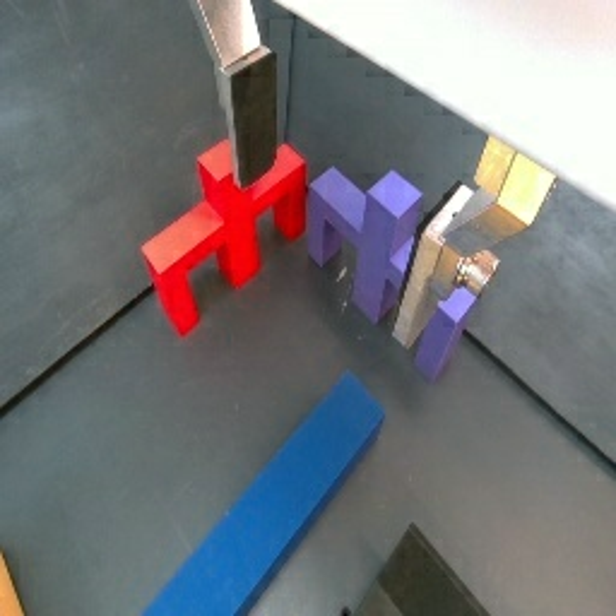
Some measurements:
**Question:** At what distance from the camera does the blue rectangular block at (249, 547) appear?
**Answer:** about 9.1 in

